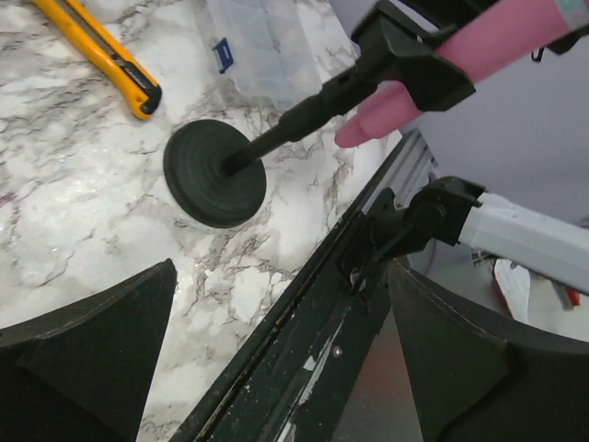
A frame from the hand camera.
### Put a dot at the midpoint of the pink microphone and the black round-based mount: is the black round-based mount to the dot's right or left? Return JSON.
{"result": "left"}

### Going left to right through the image, is the black round-based mount the first of the pink microphone and the black round-based mount you would count? Return JSON.
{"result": "yes"}

